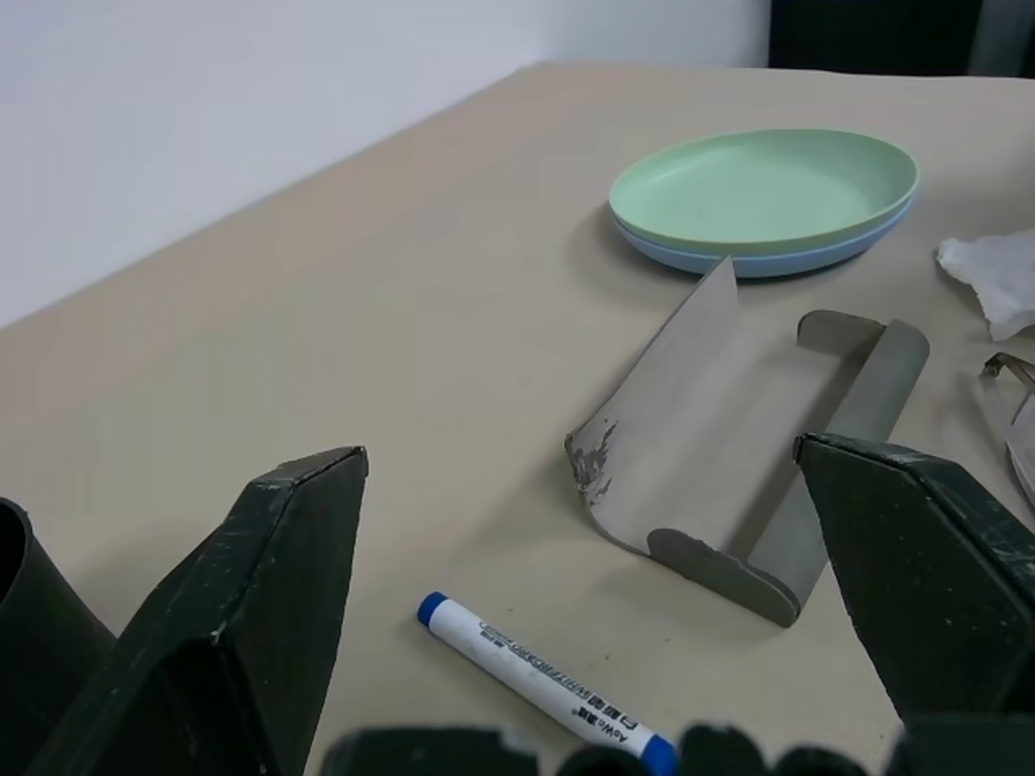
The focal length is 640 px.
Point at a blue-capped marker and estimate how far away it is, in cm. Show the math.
Location: (552, 691)
Opposite edges: (536, 705), (558, 671)
Apparent span = √((558 - 536)² + (705 - 671)²) = 40 px
Physical span ≈ 1.2 cm
Distance = focal length · physical span / apparent span = 640 · 1.2 / 40 = 19.2 cm
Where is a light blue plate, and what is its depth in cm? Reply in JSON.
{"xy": [799, 262], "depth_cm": 34.9}
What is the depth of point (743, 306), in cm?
34.6
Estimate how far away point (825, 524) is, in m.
0.096
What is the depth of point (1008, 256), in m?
0.326
